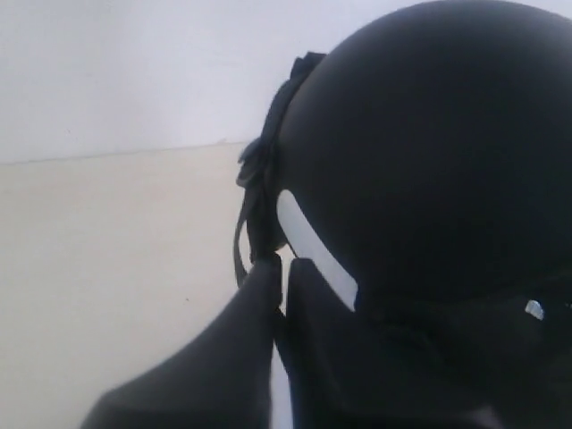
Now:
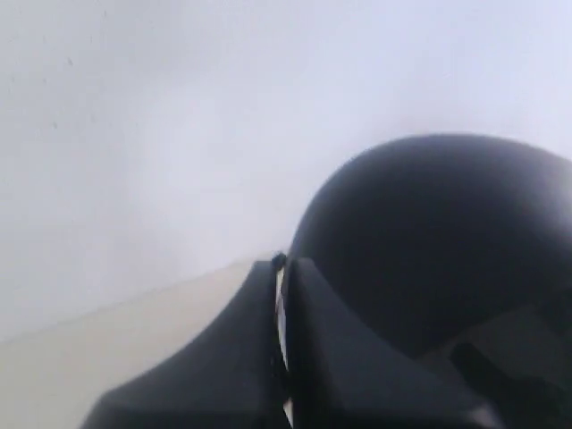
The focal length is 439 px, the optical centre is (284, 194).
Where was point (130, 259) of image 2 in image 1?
[112, 112]
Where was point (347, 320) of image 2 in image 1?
on the gripper
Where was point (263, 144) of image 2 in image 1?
[272, 14]
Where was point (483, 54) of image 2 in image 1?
out of view
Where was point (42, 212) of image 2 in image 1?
[22, 36]
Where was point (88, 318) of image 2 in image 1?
[62, 165]
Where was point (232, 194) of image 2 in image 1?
[230, 65]
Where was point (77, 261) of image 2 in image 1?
[55, 101]
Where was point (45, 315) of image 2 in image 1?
[17, 153]
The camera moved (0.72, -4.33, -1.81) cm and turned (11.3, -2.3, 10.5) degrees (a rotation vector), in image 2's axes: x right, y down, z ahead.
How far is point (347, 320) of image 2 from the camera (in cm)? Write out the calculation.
Same point in image 1: it moves with the camera, so can't triangulate
Depth by eye ≈ 8.4 cm
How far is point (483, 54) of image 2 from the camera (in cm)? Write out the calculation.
Same point in image 1: out of view, so can't triangulate
Depth by eye ≈ 78.4 cm
